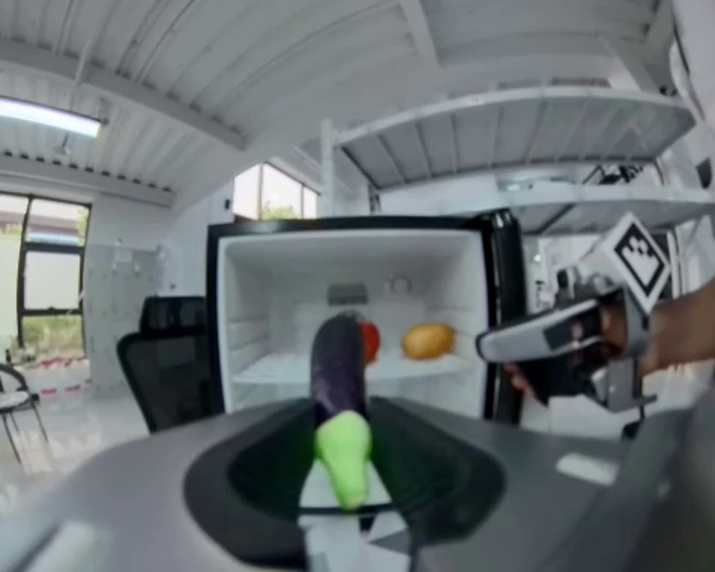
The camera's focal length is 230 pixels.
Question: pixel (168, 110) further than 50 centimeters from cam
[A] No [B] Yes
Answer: [B] Yes

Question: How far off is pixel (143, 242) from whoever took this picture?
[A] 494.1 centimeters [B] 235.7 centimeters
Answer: [B] 235.7 centimeters

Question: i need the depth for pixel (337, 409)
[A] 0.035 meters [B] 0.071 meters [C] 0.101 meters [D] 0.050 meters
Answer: [C] 0.101 meters

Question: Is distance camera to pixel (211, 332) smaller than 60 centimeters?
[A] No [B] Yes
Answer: [B] Yes

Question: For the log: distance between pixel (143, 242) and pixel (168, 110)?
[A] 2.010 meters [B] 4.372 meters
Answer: [A] 2.010 meters

